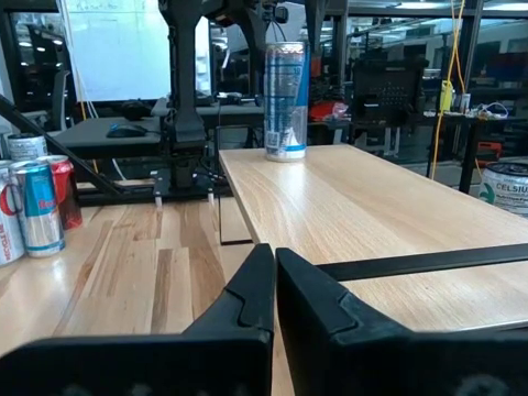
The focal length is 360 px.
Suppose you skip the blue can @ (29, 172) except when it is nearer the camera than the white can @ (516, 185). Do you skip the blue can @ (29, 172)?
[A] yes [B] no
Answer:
A
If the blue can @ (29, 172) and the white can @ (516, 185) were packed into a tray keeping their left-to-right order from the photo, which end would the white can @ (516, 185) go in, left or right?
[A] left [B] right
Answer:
B
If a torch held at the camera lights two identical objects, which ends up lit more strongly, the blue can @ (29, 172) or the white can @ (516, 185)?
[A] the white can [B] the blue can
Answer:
A
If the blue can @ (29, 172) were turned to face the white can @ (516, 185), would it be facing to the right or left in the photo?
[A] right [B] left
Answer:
A
